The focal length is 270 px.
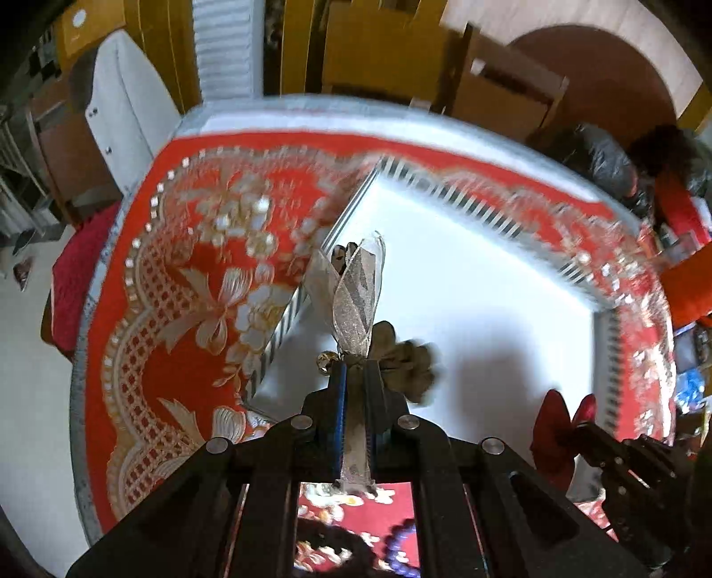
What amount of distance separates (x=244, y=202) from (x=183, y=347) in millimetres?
137

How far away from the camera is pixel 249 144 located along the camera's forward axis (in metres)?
0.255

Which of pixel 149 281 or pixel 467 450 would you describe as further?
pixel 149 281

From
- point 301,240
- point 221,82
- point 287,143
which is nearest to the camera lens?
point 301,240

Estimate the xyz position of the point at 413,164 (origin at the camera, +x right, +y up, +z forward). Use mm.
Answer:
(65, 153, 282)

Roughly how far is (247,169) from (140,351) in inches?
7.76

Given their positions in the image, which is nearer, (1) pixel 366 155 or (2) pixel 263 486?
(2) pixel 263 486

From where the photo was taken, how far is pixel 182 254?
0.193 m

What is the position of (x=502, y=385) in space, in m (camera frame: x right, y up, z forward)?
(0.120, -0.072, 0.194)

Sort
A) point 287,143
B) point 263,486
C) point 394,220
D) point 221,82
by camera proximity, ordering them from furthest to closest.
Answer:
1. point 221,82
2. point 287,143
3. point 394,220
4. point 263,486

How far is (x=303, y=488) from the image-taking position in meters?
0.146

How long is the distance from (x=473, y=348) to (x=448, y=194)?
13.9cm

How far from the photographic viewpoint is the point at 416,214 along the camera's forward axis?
245 mm

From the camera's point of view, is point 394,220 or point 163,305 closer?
point 163,305

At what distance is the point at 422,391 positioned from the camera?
14.9 centimetres

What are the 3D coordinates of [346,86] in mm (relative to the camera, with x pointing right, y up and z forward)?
(-29, 616, 619)

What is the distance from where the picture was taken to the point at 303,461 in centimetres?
6.5

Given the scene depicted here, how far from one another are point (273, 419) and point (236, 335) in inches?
2.51

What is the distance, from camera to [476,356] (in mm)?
200

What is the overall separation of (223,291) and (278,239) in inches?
2.41

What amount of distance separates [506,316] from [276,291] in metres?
0.196

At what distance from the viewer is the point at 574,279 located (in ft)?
0.755

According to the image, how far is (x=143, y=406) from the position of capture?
14.2 cm
